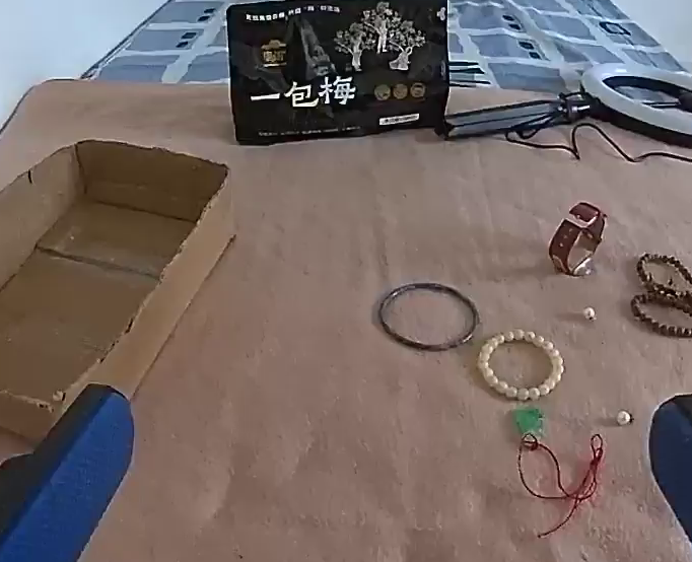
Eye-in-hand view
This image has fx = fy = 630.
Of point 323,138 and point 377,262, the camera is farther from point 323,138.
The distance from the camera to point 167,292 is 16 in.
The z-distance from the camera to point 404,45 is 25 in.
